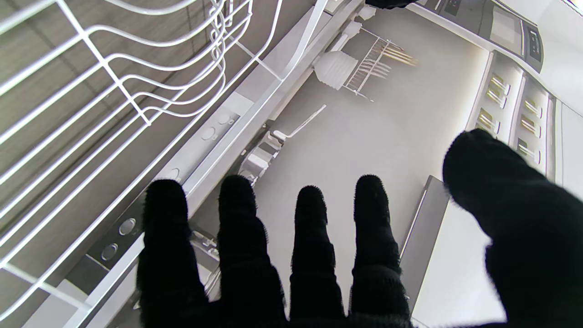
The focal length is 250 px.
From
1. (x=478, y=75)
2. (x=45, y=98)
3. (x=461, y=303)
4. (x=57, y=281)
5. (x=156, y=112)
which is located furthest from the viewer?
(x=478, y=75)

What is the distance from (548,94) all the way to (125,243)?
105.3cm

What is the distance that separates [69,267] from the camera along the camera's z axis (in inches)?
14.63

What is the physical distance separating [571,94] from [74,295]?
4.050 ft

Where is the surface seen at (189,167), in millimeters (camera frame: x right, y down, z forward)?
(-192, 9, 457)

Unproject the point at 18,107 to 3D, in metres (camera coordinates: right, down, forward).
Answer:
(-0.172, -0.034, 0.152)

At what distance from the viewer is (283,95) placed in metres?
0.520

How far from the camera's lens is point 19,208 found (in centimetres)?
20.6

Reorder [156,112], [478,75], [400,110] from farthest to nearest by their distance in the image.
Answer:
[478,75] > [400,110] > [156,112]

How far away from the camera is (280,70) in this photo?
0.544m

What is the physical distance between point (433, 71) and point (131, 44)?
25.09 inches

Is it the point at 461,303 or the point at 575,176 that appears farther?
the point at 575,176

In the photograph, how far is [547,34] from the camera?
2.591ft

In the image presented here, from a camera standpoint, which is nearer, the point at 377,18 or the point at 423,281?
the point at 423,281

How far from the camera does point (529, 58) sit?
27.87 inches

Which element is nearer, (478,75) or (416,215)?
(416,215)

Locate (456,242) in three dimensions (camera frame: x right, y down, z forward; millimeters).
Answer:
(305, 150, 465)

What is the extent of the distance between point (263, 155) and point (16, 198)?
1.069ft

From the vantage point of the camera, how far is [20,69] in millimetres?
140

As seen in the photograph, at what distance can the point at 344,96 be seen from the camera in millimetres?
539

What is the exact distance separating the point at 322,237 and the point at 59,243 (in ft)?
1.093

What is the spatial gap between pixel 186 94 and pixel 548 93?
905mm

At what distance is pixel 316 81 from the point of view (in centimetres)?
54.2
